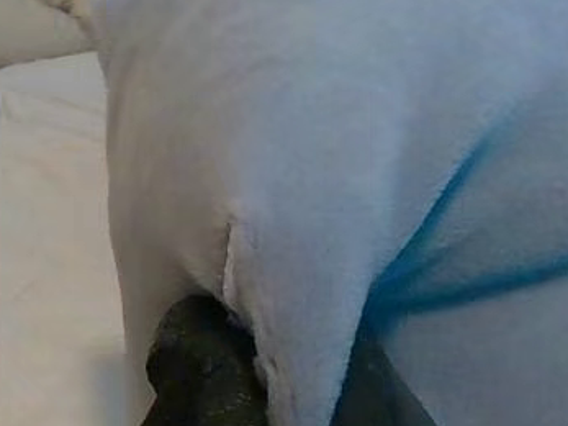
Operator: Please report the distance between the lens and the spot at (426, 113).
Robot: 0.095 metres
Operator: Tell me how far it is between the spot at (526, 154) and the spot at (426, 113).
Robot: 0.019 metres
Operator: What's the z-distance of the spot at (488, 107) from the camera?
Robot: 0.101 metres
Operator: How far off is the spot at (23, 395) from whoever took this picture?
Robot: 0.414 metres
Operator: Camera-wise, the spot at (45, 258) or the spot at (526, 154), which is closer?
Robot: The spot at (526, 154)
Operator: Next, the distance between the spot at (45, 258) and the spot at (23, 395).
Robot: 0.176 metres
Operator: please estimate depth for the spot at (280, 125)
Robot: 0.083 metres
